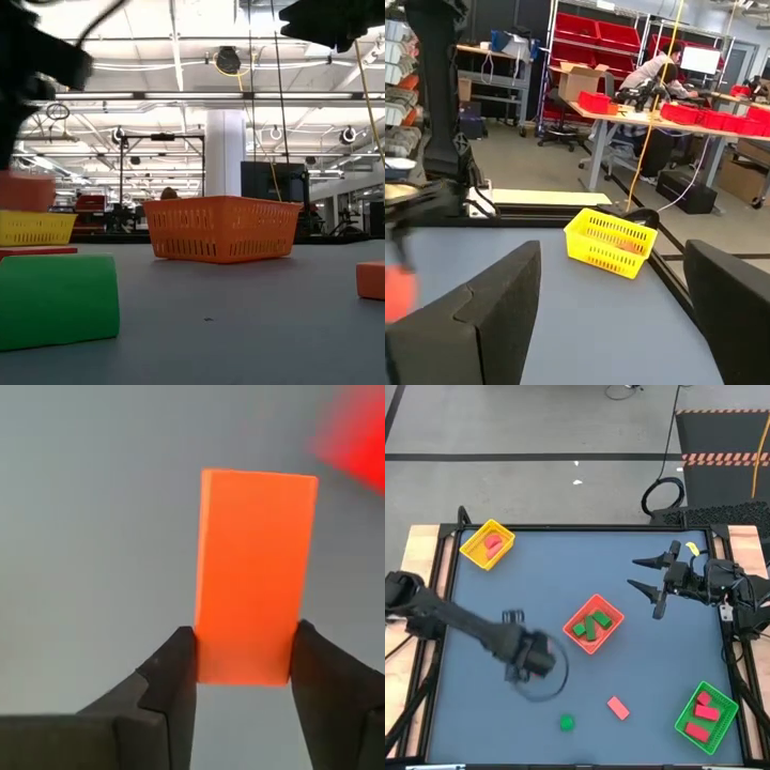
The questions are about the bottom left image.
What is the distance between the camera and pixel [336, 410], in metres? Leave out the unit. 0.143
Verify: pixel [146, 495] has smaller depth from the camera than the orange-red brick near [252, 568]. No.
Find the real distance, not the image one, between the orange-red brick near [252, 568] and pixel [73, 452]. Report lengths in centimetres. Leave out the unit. 14.9
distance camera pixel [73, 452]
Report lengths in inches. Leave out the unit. 7.9
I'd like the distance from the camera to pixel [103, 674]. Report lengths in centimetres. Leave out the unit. 25.6
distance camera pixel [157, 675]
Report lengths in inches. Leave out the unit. 2.8
